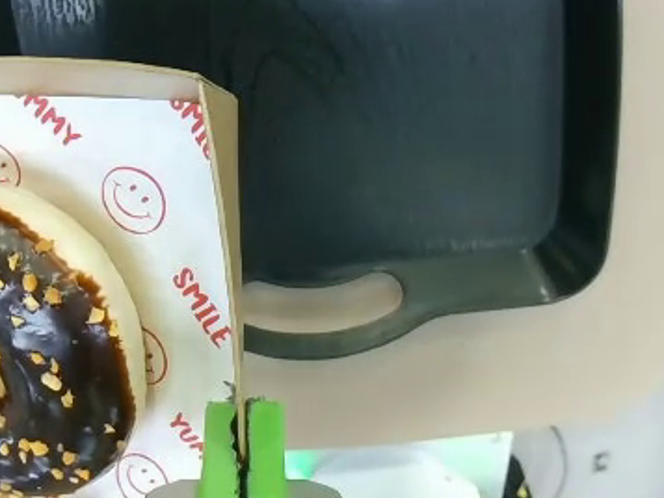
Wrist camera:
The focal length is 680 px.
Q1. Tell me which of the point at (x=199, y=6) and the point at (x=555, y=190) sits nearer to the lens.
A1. The point at (x=199, y=6)

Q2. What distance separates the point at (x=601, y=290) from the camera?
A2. About 35.9 centimeters

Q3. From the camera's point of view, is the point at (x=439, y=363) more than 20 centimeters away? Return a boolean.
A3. True

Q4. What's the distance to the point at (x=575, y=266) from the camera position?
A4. About 32.4 centimeters

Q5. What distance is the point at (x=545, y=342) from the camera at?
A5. About 37.1 centimeters

